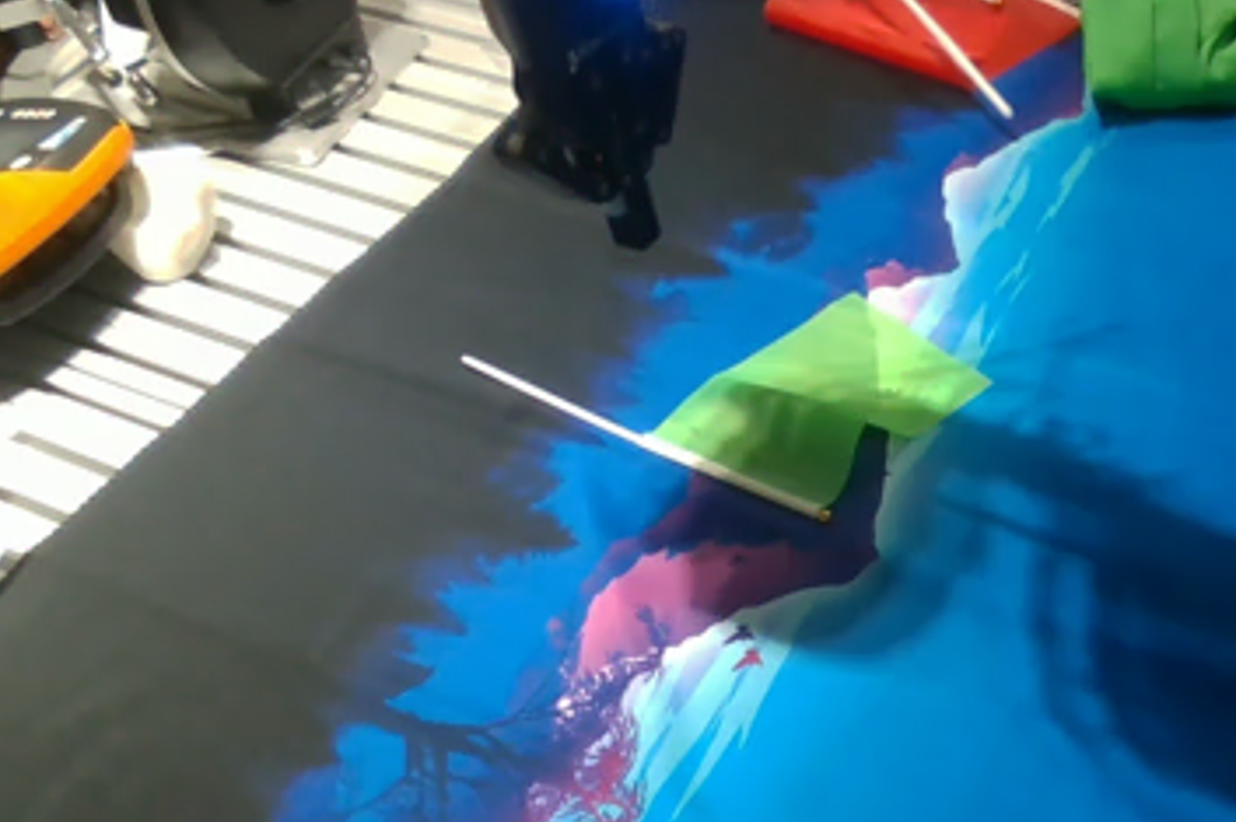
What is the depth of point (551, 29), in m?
0.715
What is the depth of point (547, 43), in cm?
72.1
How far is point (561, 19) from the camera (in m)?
0.712
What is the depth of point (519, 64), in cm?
73.5
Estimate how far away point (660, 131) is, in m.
0.812
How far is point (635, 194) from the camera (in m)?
0.826
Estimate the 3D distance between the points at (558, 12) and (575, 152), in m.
0.090
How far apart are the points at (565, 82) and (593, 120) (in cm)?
2.5
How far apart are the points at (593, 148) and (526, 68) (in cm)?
5.5
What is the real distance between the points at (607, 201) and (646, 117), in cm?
4.5
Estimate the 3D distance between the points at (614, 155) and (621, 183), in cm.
1.5
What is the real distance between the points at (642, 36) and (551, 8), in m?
0.078
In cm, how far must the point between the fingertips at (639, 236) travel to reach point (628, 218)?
2.6
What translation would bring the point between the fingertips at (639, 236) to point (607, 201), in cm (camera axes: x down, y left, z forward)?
-1.0, 1.1, -3.8
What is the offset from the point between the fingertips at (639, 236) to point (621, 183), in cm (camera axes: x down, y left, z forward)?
-1.8, 0.3, -4.3
